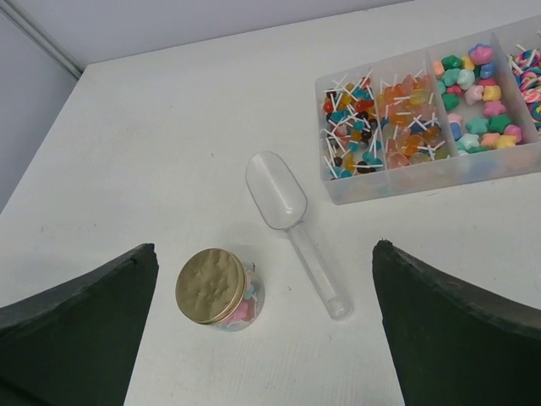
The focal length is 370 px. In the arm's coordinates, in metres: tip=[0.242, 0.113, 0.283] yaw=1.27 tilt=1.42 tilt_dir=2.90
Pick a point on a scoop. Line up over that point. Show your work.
Scoop: at (275, 189)
Going straight down, the gripper lands at: (369, 350)
Gap right in the image: about -0.096 m
Gap up in the image: about 0.213 m
Image right, in the arm's axes = (cos(yaw), sin(yaw)) = (cos(1.27), sin(1.27)) = (0.296, 0.955)
Image up, in the arm's axes = (-sin(yaw), cos(yaw)) = (-0.955, 0.296)
Move = gap right * image right + gap up * image up = -0.096 * (0.296, 0.955) + 0.213 * (-0.955, 0.296) = (-0.232, -0.029) m
Goal = tip + move = (0.242, 0.113) + (-0.232, -0.029) = (0.010, 0.084) m
Length of the move = sqrt((-0.232)^2 + (-0.029)^2) = 0.234 m
Lined up already (within 0.02 m)? 0.234 >= 0.02, so no
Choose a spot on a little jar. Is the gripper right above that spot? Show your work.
Little jar: at (220, 287)
Going straight down, the gripper lands at: (369, 350)
Gap right in the image: about -0.138 m
Gap up in the image: about 0.063 m
Image right, in the arm's axes = (cos(yaw), sin(yaw)) = (cos(1.27), sin(1.27)) = (0.296, 0.955)
Image up, in the arm's axes = (-sin(yaw), cos(yaw)) = (-0.955, 0.296)
Move = gap right * image right + gap up * image up = -0.138 * (0.296, 0.955) + 0.063 * (-0.955, 0.296) = (-0.101, -0.113) m
Goal = tip + move = (0.242, 0.113) + (-0.101, -0.113) = (0.141, 0.000) m
Length of the move = sqrt((-0.101)^2 + (-0.113)^2) = 0.152 m
Lined up (within 0.02 m)? 0.152 >= 0.02, so no
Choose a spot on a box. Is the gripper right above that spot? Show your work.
Box: at (538, 156)
Going straight down, the gripper lands at: (369, 350)
Gap right in the image: about 0.195 m
Gap up in the image: about 0.165 m
Image right, in the arm's axes = (cos(yaw), sin(yaw)) = (cos(1.27), sin(1.27)) = (0.296, 0.955)
Image up, in the arm's axes = (-sin(yaw), cos(yaw)) = (-0.955, 0.296)
Move = gap right * image right + gap up * image up = 0.195 * (0.296, 0.955) + 0.165 * (-0.955, 0.296) = (-0.100, 0.235) m
Goal = tip + move = (0.242, 0.113) + (-0.100, 0.235) = (0.142, 0.348) m
Length of the move = sqrt((-0.100)^2 + 0.235^2) = 0.255 m
Lined up (within 0.02 m)? 0.255 >= 0.02, so no
